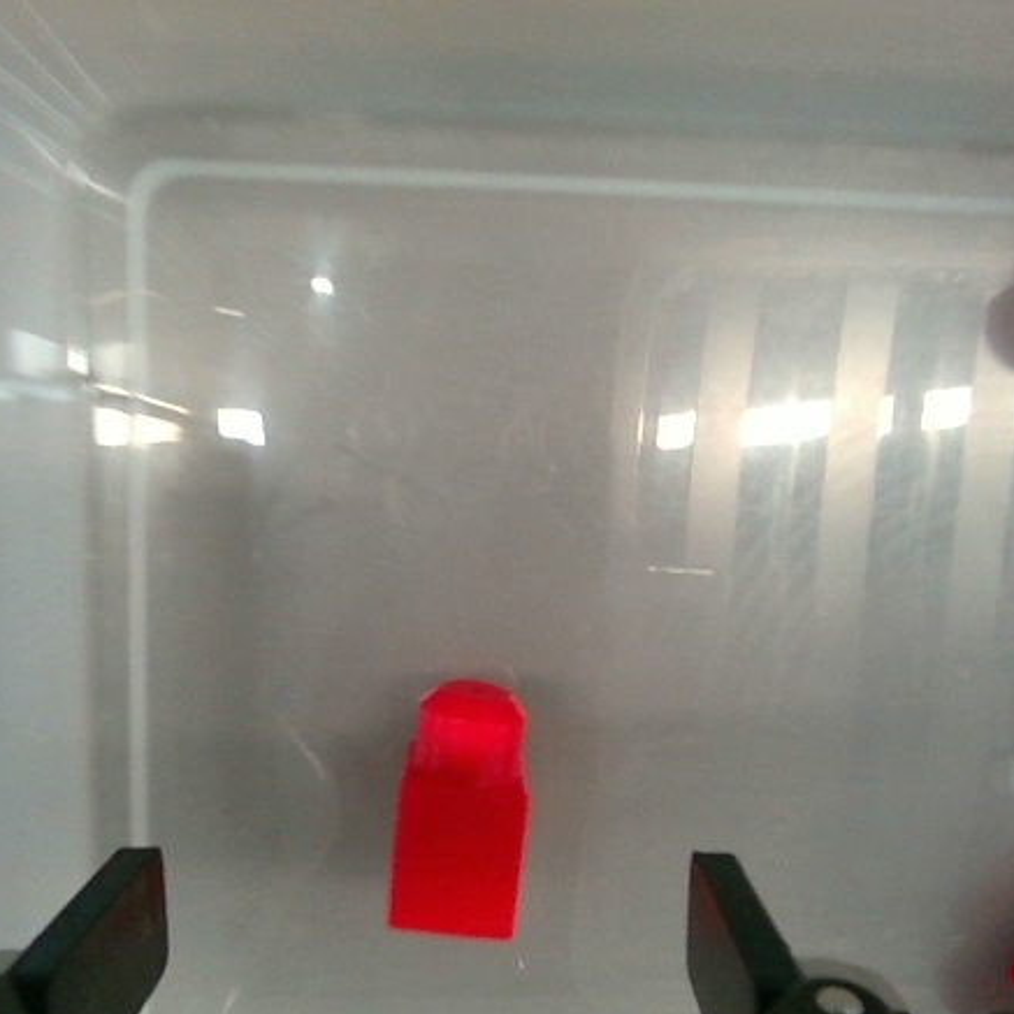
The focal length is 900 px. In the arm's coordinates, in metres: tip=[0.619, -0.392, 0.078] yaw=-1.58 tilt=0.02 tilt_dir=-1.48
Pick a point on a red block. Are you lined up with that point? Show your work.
Red block: at (462, 799)
Where the gripper would land: (435, 816)
Error right in the picture: about 0.006 m
Error up in the picture: about 0.003 m
Picture right, in the arm's axes = (cos(yaw), sin(yaw)) = (cos(-1.58), sin(-1.58)) = (-0.009, -1.000)
Picture up, in the arm's axes = (-sin(yaw), cos(yaw)) = (1.000, -0.009)
Move = error right * picture right + error up * picture up = 0.006 * (-0.009, -1.000) + 0.003 * (1.000, -0.009) = (0.003, -0.006) m
Goal = tip + move = (0.619, -0.392) + (0.003, -0.006) = (0.622, -0.398) m
Length of the move = sqrt(0.003^2 + (-0.006)^2) = 0.007 m
Lined up (within 0.02 m)? 0.007 < 0.02, so yes
